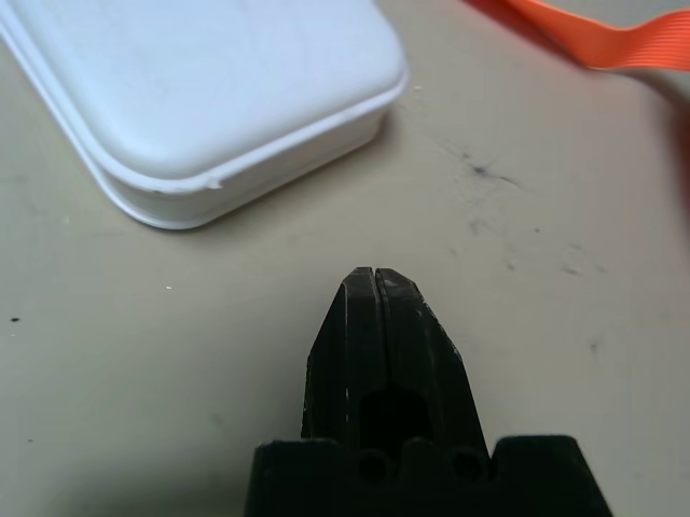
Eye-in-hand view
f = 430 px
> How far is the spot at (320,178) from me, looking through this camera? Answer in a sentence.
Measured from the camera, the spot at (320,178) is 13 centimeters away.
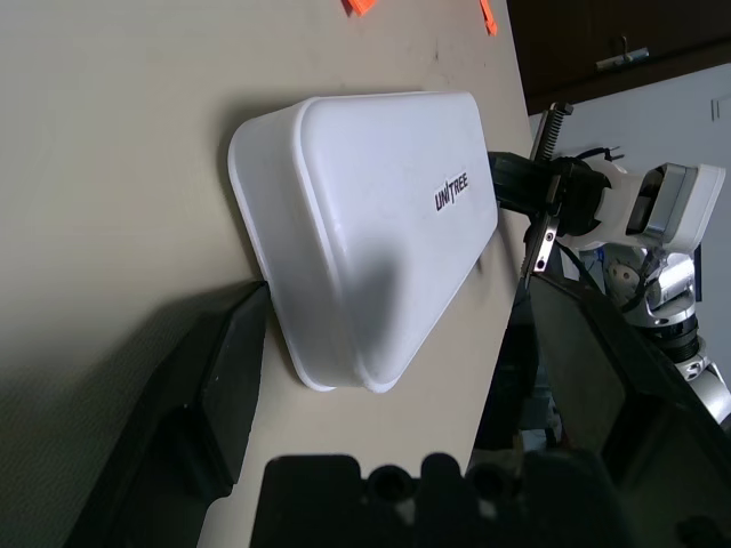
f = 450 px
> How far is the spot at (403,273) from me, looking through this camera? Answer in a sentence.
Measured from the camera, the spot at (403,273) is 16 centimeters away.
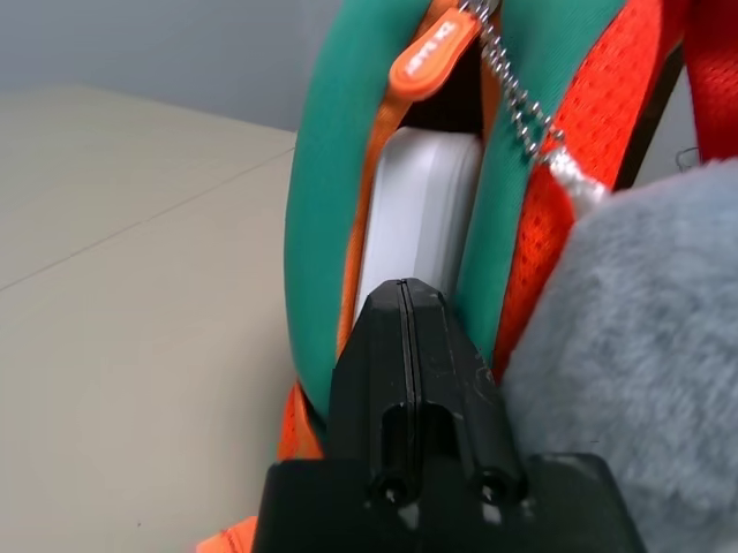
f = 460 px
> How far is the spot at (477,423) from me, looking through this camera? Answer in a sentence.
Measured from the camera, the spot at (477,423) is 7 centimeters away.
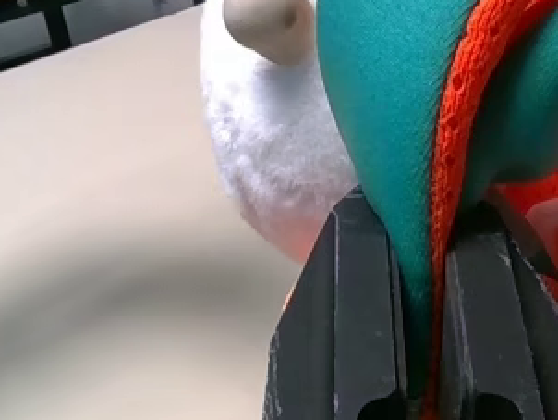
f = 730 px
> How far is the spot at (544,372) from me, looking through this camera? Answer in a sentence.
Measured from the camera, the spot at (544,372) is 8 centimeters away.
